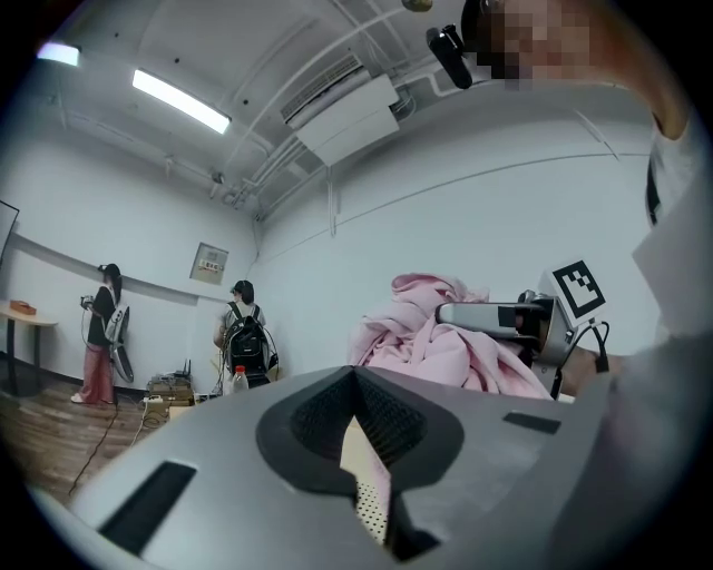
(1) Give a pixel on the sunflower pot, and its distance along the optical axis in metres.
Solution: sunflower pot not visible
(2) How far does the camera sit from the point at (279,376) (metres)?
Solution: around 1.6 m
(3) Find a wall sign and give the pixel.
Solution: (207,262)
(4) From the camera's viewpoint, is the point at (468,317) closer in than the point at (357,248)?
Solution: yes
